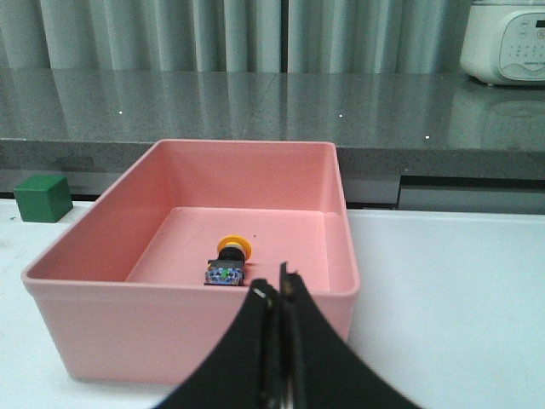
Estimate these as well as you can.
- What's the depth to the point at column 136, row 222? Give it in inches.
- 19.0 inches
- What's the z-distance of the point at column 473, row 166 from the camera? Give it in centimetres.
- 55.9 centimetres
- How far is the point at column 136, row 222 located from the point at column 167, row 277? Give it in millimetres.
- 75 millimetres
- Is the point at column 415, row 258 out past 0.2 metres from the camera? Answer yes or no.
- yes
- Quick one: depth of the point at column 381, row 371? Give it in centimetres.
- 34.6 centimetres
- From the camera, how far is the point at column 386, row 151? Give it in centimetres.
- 56.2 centimetres
